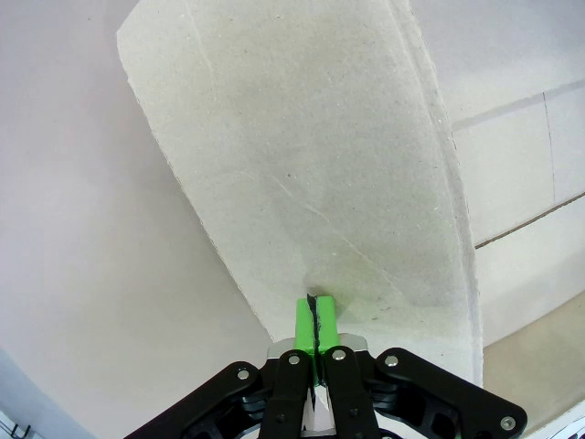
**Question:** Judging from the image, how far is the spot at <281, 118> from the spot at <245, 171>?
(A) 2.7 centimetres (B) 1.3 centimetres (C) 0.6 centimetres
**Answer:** (A) 2.7 centimetres

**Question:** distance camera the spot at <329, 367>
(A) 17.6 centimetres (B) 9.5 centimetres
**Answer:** (B) 9.5 centimetres

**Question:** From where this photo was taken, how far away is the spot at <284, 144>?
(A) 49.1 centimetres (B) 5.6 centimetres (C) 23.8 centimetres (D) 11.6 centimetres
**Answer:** (D) 11.6 centimetres

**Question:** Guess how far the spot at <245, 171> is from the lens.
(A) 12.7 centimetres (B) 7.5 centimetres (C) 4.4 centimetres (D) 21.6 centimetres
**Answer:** (A) 12.7 centimetres

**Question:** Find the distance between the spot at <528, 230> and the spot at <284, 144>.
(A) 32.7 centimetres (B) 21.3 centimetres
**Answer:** (B) 21.3 centimetres

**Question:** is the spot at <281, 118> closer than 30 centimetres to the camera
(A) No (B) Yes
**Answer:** (B) Yes

